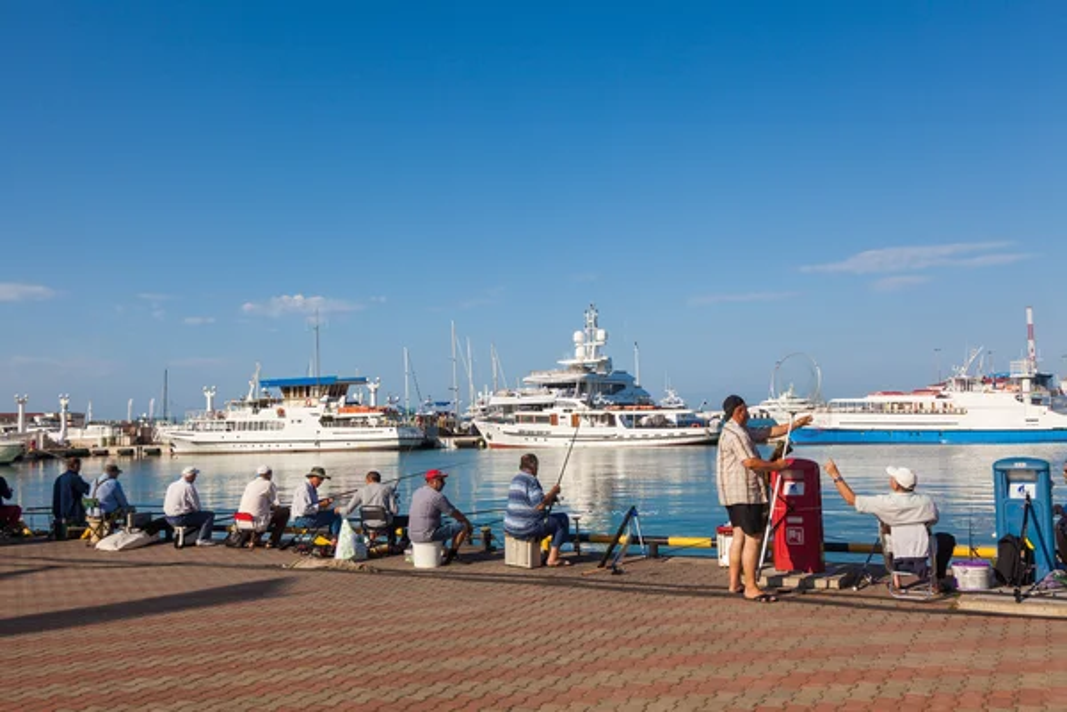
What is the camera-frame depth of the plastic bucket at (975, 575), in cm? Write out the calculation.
Opposite edges: (952, 574), (993, 574)
Real size across the line of sight ≈ 34.4 cm
Apparent size = 993 − 952 = 41 px
Focal length ≈ 960 px
Distance = focal length × real size / apparent size = 960 × 34.4 / 41 = 805.5 cm
